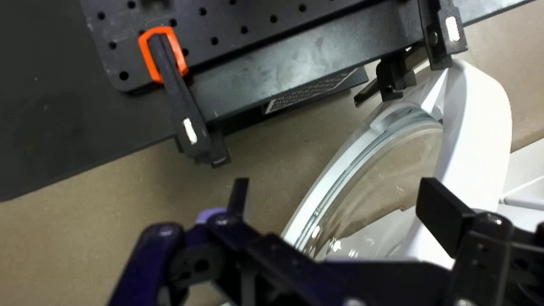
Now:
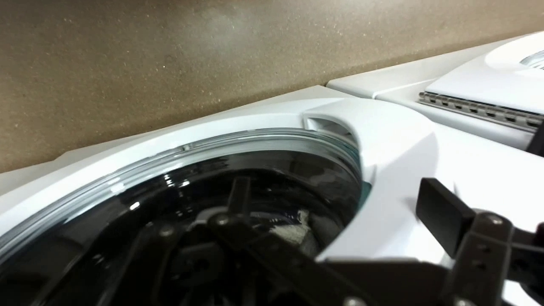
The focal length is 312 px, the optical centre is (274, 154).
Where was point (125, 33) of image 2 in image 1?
[271, 188]
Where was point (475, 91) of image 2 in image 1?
out of view
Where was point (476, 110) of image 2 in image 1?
out of view
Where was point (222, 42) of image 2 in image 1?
hidden
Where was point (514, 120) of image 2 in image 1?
out of view
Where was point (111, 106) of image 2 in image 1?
hidden
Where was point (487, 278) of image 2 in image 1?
on the gripper
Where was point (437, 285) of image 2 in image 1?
on the gripper
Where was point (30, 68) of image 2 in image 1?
hidden
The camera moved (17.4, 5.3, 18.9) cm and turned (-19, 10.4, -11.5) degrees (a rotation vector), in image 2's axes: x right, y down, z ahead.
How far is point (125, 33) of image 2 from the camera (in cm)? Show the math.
In image 1: (271, 188)
Lens distortion: small
With the camera's turn undone = (271, 188) rotated by (19, -10.4, 11.5) degrees = (217, 76)
Disparity in x = 217 - 125 = 92 px
Pixels from centre = 217 - 274 = -57 px
Depth = (focal length * move right - pixels from centre * move ahead) / disparity = (312 * 17.4 - (-57) * 18.9) / 92 = (5428.8 - (-1077.3)) / 92 = 6506.1 / 92 = 70.7 cm
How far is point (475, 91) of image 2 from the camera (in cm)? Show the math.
In image 1: out of view, so can't triangulate
Estimated depth ≈ 42.0 cm
